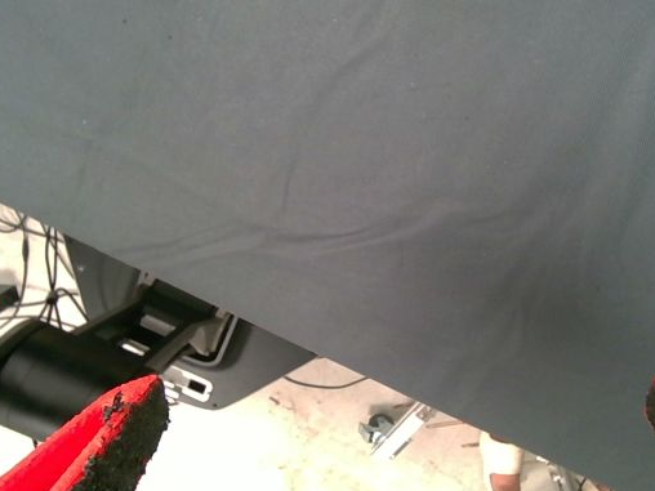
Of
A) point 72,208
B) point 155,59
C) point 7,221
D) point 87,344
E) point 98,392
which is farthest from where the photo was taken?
point 7,221

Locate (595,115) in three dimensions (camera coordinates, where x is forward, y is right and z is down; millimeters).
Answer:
(260, 146, -71)

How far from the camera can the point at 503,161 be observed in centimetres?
27.7

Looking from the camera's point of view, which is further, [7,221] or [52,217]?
[7,221]

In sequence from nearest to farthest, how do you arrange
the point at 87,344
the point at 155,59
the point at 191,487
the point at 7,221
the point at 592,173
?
1. the point at 592,173
2. the point at 155,59
3. the point at 87,344
4. the point at 7,221
5. the point at 191,487

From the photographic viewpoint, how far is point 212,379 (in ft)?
3.454

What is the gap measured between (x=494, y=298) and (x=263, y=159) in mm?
166

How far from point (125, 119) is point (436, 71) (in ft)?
0.604

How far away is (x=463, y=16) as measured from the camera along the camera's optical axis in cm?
25.7

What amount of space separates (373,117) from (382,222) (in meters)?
0.062

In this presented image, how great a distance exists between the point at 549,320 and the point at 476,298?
0.161 feet

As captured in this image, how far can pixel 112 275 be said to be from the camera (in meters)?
1.040

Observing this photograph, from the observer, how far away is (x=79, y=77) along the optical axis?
0.993 feet

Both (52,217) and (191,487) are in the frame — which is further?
(191,487)

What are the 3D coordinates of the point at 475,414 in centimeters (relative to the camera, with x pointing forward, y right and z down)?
(33.2, 10.2, 11.7)

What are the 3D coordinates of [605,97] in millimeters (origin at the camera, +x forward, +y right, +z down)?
(256, 149, -80)

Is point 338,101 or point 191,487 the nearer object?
point 338,101

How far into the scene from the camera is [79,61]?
299 mm

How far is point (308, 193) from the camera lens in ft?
0.991

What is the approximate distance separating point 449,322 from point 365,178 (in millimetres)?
107

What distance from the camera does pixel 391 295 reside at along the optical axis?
315mm

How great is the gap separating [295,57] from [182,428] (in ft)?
4.827

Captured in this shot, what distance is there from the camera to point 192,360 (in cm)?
102.3
